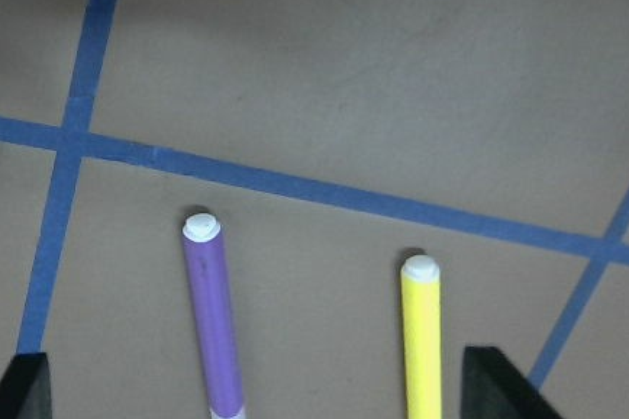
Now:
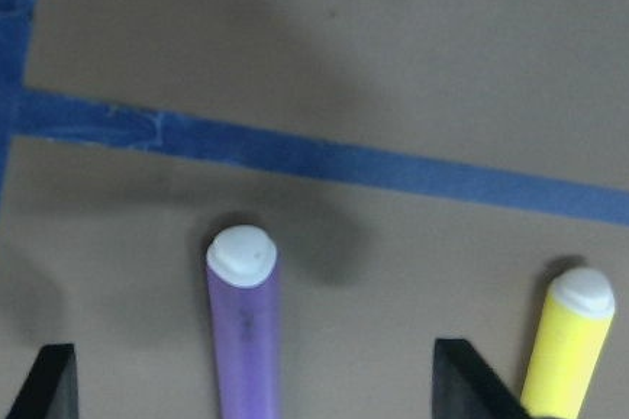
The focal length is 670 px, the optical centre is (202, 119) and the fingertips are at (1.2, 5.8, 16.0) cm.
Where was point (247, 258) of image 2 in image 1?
[201, 227]
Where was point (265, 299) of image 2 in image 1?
[214, 253]
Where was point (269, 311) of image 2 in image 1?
[217, 260]
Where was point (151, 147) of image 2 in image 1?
[151, 166]
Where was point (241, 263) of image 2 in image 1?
[198, 230]
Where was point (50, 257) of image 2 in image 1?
[99, 225]
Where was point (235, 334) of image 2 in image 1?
[198, 271]
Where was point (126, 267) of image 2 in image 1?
[143, 233]
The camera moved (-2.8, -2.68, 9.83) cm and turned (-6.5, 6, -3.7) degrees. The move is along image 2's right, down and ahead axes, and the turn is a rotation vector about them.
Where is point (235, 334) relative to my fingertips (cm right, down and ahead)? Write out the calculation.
Match in image 1: (198, 271)
Lens distortion: small
Without the rotation = (198, 271) rotated by (6.5, -6, 3.7) degrees = (121, 191)
Disparity in y = 191 − 334 = -143 px
Pixels from centre = 191 − 119 = 72 px
Depth = (focal length × move down − pixels from centre × move ahead) ÷ disparity = (670 × (-2.68) − 72 × 9.83) ÷ (-143) = (-1795.6 − 707.76) ÷ (-143) = -2503.36 ÷ (-143) = 17.5 cm
Right of the camera = (x − centre x) × depth ÷ focal length = (235 − 202) × 17.5 ÷ 670 = 0.9 cm
Down from the camera = (y − centre y) × depth ÷ focal length = (334 − 119) × 17.5 ÷ 670 = 5.6 cm
Offset = (right, down, depth) − fingertips = (0.9, 5.6, 17.5) − (1.2, 5.8, 16.0) = (-0.3, -0.2, 1.5) cm
Between the fingers? no
